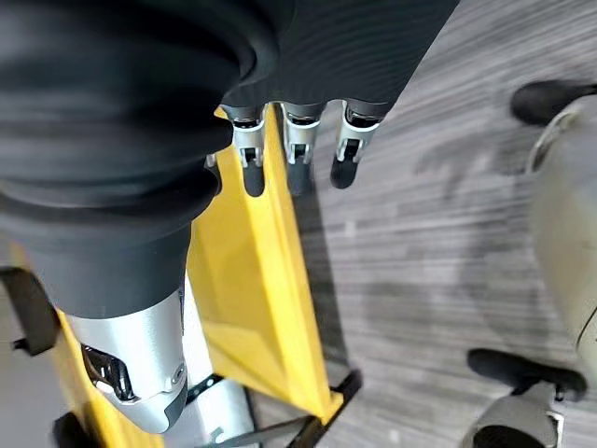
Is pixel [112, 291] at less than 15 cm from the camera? yes
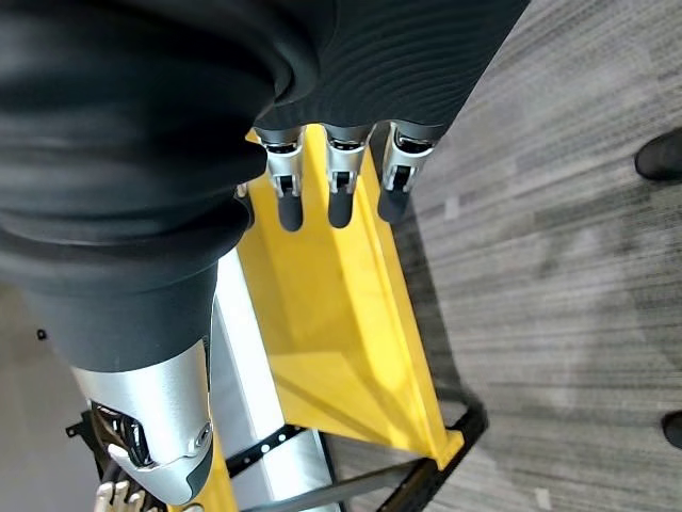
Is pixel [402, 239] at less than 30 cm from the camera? no
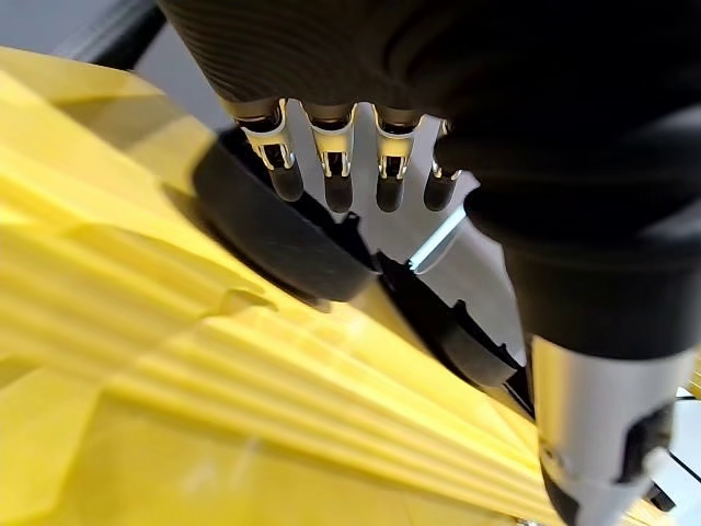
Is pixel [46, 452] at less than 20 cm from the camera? yes
